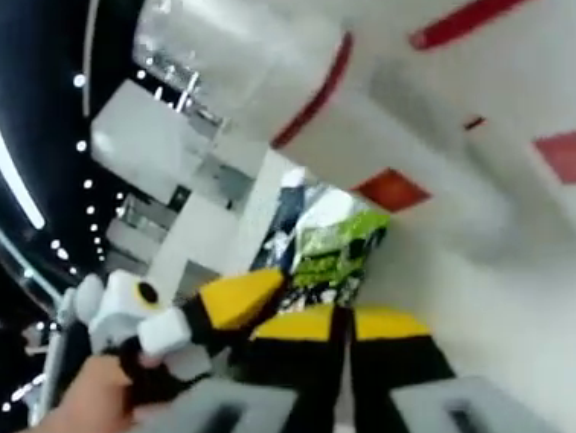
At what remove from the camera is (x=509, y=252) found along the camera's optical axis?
0.088m

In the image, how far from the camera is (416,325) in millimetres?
95

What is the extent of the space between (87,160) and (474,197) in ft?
18.025

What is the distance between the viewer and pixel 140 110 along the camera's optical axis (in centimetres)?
416.0

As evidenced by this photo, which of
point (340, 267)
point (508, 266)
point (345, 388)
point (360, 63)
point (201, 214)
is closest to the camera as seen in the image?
point (360, 63)

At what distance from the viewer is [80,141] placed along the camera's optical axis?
3.981 metres

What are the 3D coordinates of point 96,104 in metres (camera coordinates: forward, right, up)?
(3.946, -2.937, 1.484)

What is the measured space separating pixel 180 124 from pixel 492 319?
4731 millimetres

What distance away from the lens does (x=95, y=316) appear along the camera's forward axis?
214 mm

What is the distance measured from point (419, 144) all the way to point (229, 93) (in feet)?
0.145

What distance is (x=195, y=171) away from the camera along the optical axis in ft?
13.794

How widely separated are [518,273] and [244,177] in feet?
13.444

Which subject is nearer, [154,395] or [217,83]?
[217,83]

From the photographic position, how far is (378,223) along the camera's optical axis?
0.153 meters

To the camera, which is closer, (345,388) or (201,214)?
(345,388)

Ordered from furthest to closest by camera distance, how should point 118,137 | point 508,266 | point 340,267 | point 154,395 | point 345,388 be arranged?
1. point 118,137
2. point 154,395
3. point 340,267
4. point 345,388
5. point 508,266

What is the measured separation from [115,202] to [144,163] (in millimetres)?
1461

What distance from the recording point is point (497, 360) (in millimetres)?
76

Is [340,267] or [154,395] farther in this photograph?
[154,395]

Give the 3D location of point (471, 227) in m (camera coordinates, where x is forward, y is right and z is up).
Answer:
(0.083, 0.053, -0.005)

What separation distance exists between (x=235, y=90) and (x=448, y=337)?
0.103 m

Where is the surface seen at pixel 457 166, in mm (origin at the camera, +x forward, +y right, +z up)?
(69, 41, 11)

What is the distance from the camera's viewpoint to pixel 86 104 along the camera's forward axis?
3678mm
